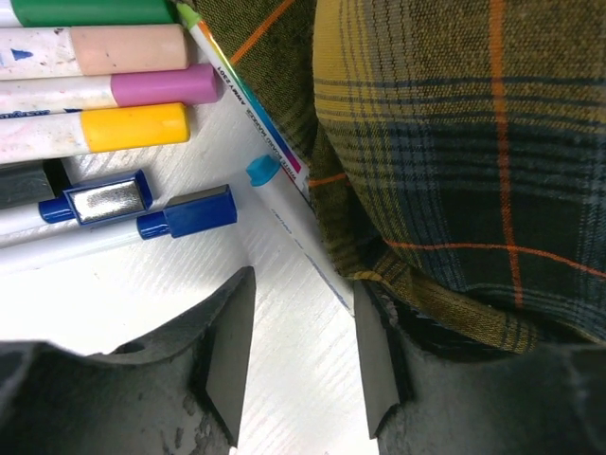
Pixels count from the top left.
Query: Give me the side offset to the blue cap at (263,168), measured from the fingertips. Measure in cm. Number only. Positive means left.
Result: +1.3
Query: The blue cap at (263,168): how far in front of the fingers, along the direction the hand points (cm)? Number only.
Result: 1.8
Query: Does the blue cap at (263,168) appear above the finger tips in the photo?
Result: yes
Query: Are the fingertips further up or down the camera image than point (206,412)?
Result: up
